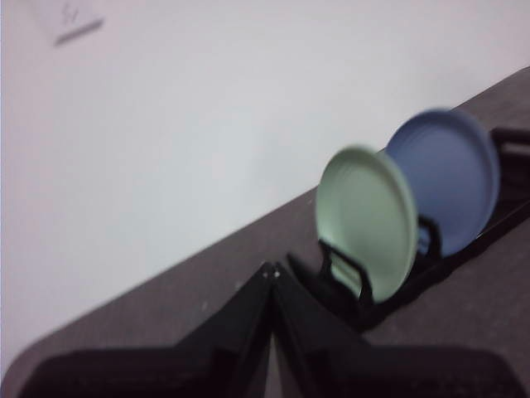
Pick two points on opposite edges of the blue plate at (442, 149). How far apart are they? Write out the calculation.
Real span ~ 16.9 cm
Edges: (420, 114), (483, 228)
Span in the image = sqrt((483 - 420)**2 + (228 - 114)**2) = 130 px
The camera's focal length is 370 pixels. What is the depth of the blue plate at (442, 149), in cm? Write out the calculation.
Depth = focal length * real span / span in the image = 370 * 16.9 / 130 = 48.1 cm
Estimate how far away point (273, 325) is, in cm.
11.8
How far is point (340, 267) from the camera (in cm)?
50.2
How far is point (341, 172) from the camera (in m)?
0.517
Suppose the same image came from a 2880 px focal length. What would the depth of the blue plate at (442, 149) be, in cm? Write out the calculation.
Depth = focal length * real span / span in the image = 2880 * 16.9 / 130 = 374.4 cm
